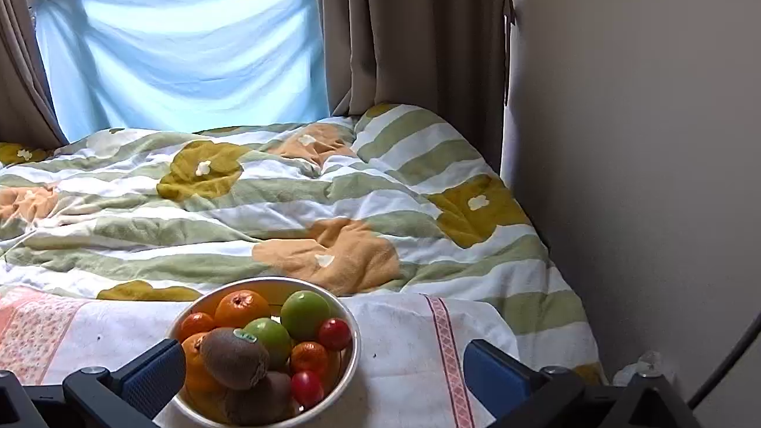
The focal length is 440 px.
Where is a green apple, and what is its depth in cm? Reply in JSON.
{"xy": [271, 333], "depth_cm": 40.2}
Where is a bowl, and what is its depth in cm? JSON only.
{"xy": [273, 288], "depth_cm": 49.4}
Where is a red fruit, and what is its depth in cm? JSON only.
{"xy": [306, 383], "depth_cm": 36.7}
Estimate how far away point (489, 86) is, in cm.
132.3
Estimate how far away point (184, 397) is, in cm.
38.0
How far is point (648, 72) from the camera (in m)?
0.626
